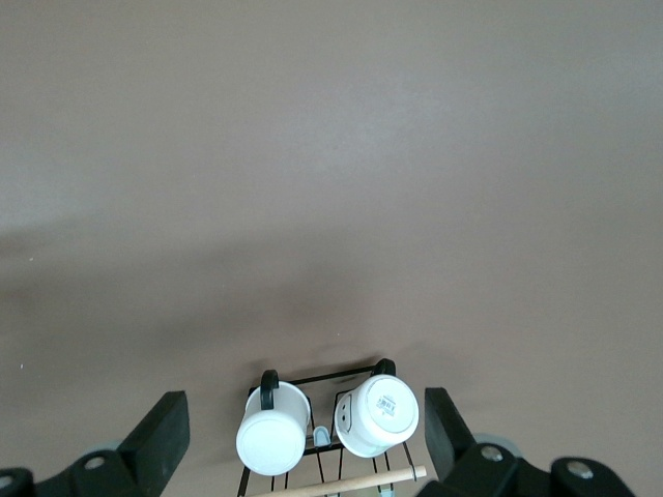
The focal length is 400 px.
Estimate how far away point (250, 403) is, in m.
0.546
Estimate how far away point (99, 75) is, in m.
0.551
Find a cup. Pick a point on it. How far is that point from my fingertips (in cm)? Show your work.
Where the fingertips would meet: pixel (307, 396), depth ≈ 16.4 cm
Cup: pixel (270, 440), depth ≈ 48.6 cm
Forward = object depth − fingertip depth = 48.6 − 16.4 = 32.2 cm
Right of the fingertips ≈ -6.6 cm
Down from the fingertips ≈ 17.2 cm
Straight-line distance = √(forward² + right² + down²) = √(32.2² + (-6.6)² + 17.2²) = 37.1 cm
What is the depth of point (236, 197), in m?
0.591
